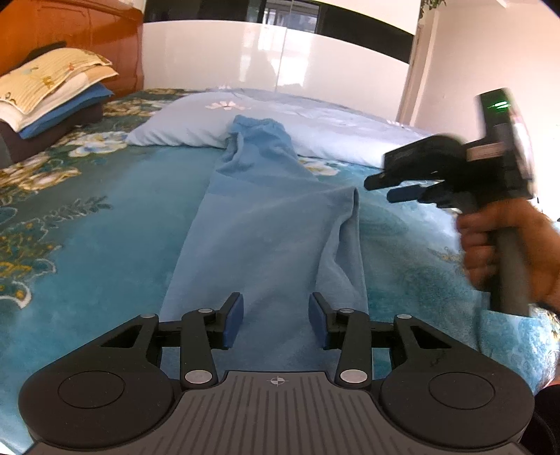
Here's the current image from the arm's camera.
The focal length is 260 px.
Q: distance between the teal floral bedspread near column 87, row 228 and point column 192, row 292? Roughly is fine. Roughly 17 cm.
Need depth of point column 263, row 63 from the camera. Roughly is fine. Roughly 155 cm.
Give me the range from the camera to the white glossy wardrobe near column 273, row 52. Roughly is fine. Roughly 151 cm.
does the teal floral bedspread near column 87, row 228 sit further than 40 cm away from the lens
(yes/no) No.
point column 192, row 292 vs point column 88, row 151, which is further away Point column 88, row 151.
